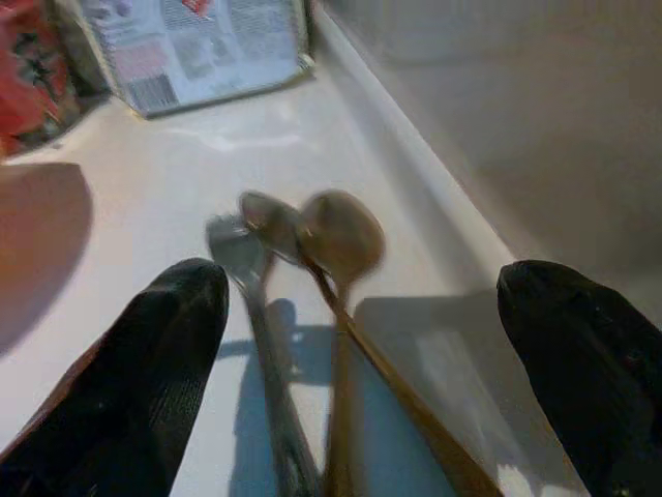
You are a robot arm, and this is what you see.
**Question:** Next: the spoons near [311, 250] or the spot at [351, 437], which is closer to the camera?
(a) the spot at [351, 437]
(b) the spoons near [311, 250]
**Answer:** (a) the spot at [351, 437]

**Question:** I want to know how far the spoons near [311, 250] is from the spot at [194, 65].
(a) 19 cm
(b) 10 cm
(c) 6 cm
(d) 3 cm
**Answer:** (a) 19 cm

**Question:** Give me the range from the camera to the spot at [194, 65].
(a) 42 cm
(b) 29 cm
**Answer:** (b) 29 cm

**Question:** From this vantage point, how far off is the spot at [200, 309]?
(a) 3 cm
(b) 13 cm
(c) 8 cm
(d) 5 cm
**Answer:** (c) 8 cm

**Question:** Calculate the distance from the spot at [390, 284] to the spot at [250, 34].
(a) 11 cm
(b) 21 cm
**Answer:** (b) 21 cm

